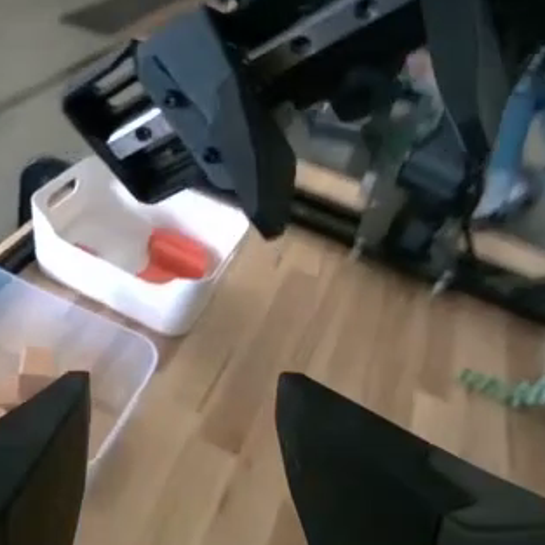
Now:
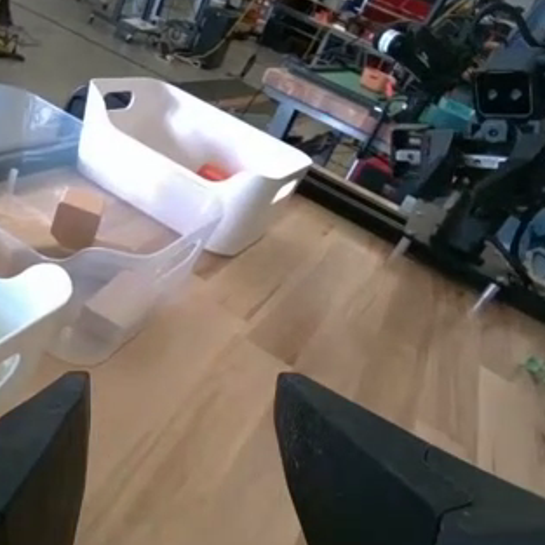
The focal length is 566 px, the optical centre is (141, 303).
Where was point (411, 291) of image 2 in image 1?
[361, 307]
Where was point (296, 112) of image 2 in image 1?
hidden
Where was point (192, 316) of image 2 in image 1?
[150, 426]
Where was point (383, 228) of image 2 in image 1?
[338, 234]
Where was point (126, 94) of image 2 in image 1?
[70, 182]
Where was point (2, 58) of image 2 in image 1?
out of view
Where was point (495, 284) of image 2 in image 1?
[442, 281]
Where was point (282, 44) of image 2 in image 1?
out of view
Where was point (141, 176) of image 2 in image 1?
[94, 278]
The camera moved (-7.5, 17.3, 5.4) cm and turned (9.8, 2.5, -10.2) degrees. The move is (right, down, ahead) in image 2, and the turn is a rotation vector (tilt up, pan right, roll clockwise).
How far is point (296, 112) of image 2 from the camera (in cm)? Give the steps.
Same point in image 1: hidden, so can't triangulate
Estimated depth ≈ 181.2 cm
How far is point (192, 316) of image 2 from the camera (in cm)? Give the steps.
Same point in image 1: (150, 426)
Lens distortion: small
Corrected for the turn = (150, 426) rotated by (-9.8, -2.5, 10.2) degrees = (93, 529)
Shift in y = 529 - 316 = 213 px
Pixels from centre = 529 - 303 = 226 px
Depth = (focal length × move down - pixels from centre × move ahead) / shift = (566 × 17.3 - 226 × 5.4) / 213 = (9791.8 - 1220.4) / 213 = 8571.4 / 213 = 40.2 cm
